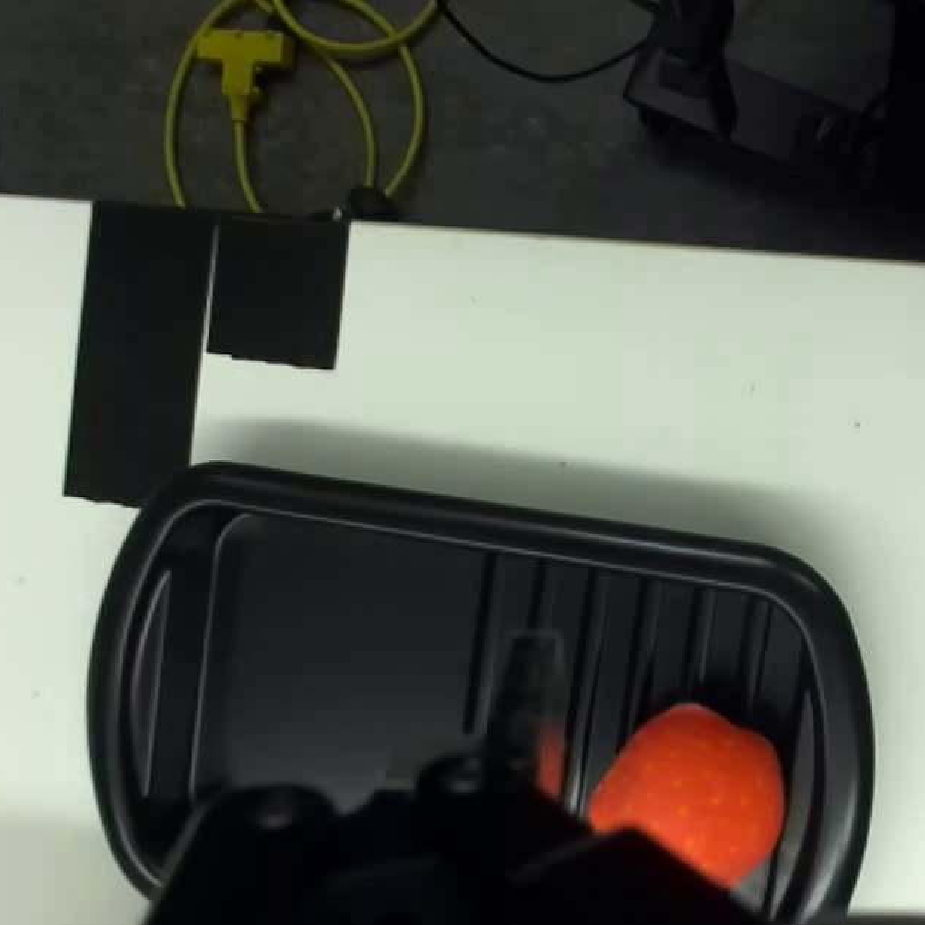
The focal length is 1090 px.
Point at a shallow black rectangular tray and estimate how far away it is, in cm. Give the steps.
Position in the image: (317, 601)
Opposite edges: (91, 674), (868, 708)
Size in pixels = sqrt((868 - 91)**2 + (708 - 674)**2) = 778 px
Physical size ~ 25.3 cm
Depth = focal length * physical size / size in pixels = 1090 * 25.3 / 778 = 35.4 cm
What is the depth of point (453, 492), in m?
0.36
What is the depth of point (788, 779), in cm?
32.7
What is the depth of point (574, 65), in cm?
121.0
